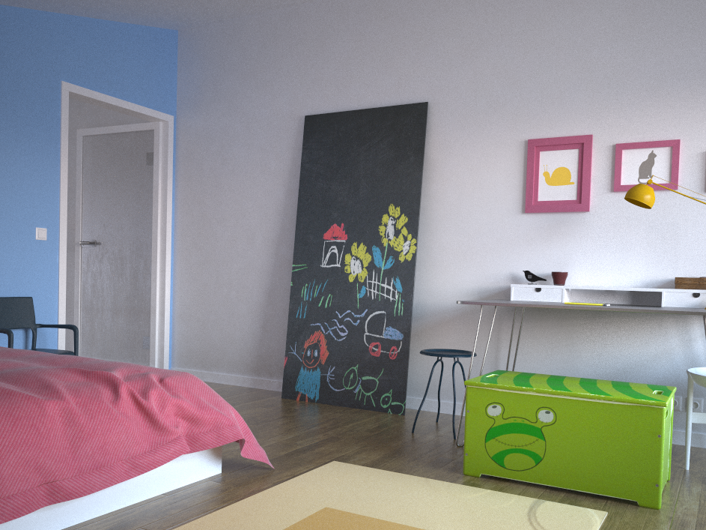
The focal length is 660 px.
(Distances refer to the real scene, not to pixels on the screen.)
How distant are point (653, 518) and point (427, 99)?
2912 millimetres

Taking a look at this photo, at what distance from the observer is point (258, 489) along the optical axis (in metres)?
2.59

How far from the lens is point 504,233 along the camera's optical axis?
4.10 metres

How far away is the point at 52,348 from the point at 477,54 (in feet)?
11.2

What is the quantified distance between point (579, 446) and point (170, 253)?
3.78 metres

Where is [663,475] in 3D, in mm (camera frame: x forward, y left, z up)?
(2660, -1273, -861)

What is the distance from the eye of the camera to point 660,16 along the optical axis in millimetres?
3721

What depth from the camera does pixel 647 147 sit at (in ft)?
12.2

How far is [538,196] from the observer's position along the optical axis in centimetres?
400

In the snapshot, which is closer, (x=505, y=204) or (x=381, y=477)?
(x=381, y=477)

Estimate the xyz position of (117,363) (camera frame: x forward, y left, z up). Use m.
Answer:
(2.76, 0.98, -0.41)

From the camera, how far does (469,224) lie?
13.9ft

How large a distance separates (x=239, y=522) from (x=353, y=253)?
98.3 inches

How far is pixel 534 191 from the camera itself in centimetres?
401

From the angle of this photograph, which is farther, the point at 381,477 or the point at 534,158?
the point at 534,158

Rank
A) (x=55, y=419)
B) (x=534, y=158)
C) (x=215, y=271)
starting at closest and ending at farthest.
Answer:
(x=55, y=419) → (x=534, y=158) → (x=215, y=271)

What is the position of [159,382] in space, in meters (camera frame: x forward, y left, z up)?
(2.60, 0.76, -0.46)

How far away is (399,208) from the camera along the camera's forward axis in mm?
4361

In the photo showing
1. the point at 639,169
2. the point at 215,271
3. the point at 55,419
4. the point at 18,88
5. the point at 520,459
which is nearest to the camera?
the point at 55,419

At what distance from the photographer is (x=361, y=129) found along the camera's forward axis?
15.0 feet

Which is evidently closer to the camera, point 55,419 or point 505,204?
point 55,419

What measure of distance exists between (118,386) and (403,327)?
218cm

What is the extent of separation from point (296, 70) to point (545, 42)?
1796 mm
